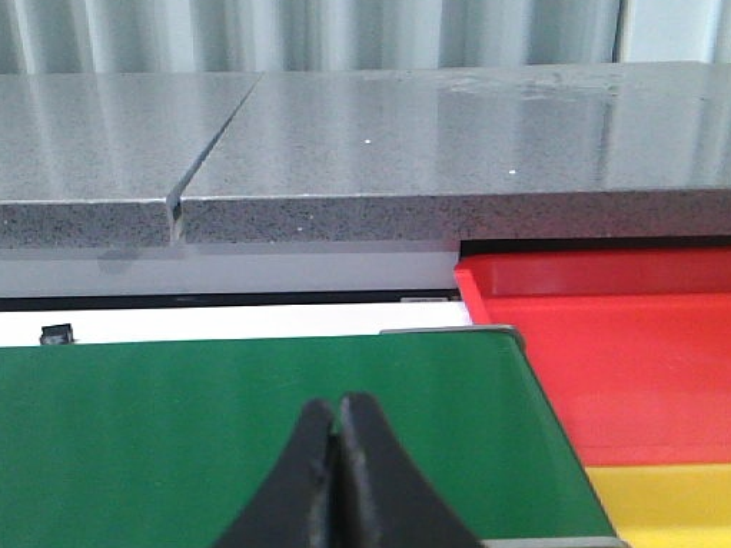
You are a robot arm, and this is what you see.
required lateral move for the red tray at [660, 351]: right
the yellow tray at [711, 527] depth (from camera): 0.339 meters
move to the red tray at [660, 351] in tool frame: 0.220 meters to the right / 0.160 meters down / 0.341 meters forward
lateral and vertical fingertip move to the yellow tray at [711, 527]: 0.176 meters to the right / 0.168 meters down
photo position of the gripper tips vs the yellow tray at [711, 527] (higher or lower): higher
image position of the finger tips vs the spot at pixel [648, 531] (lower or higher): higher
